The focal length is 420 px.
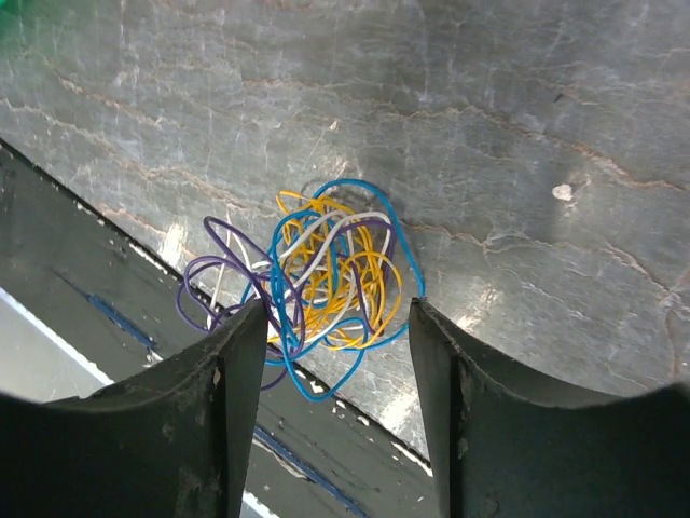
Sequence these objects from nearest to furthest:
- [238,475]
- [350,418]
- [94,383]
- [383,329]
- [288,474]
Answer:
[238,475] < [383,329] < [350,418] < [288,474] < [94,383]

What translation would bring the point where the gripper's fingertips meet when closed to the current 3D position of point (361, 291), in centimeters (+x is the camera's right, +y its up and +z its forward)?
(1.1, 0.4, 4.0)

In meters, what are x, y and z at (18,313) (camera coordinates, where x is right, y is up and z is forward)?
(-0.256, -0.042, 0.328)

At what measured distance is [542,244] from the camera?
169 millimetres

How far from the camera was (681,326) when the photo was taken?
15.9 cm

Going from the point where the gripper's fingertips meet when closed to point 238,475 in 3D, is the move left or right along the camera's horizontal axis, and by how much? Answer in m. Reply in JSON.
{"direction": "left", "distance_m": 0.025}

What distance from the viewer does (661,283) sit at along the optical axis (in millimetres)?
157

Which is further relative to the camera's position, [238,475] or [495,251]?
[495,251]

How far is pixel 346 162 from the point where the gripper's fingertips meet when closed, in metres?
0.074

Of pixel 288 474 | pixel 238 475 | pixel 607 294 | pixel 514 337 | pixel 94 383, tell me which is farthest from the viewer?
pixel 94 383

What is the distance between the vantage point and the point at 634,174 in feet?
0.491

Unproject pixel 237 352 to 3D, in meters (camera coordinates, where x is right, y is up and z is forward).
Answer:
(-0.027, -0.024, 0.107)

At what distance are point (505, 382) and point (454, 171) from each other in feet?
0.370

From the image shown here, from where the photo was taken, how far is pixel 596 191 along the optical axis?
0.156 metres

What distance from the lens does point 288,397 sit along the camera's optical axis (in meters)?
0.247

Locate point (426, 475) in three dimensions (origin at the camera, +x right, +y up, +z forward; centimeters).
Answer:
(4.5, -11.7, 22.7)

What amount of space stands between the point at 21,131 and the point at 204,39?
15.8 centimetres

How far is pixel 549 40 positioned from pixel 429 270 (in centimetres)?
9.9

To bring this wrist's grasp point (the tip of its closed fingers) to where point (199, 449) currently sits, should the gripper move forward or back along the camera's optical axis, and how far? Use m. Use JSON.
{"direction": "back", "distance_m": 0.070}

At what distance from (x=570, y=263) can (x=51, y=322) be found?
34.6cm

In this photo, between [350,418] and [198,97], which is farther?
[350,418]

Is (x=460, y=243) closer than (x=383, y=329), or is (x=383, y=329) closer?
(x=460, y=243)

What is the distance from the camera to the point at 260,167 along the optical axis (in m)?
0.208

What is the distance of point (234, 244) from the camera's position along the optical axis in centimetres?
22.9

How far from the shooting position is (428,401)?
120mm

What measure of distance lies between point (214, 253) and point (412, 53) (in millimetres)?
145

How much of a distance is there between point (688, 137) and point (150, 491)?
7.15 inches
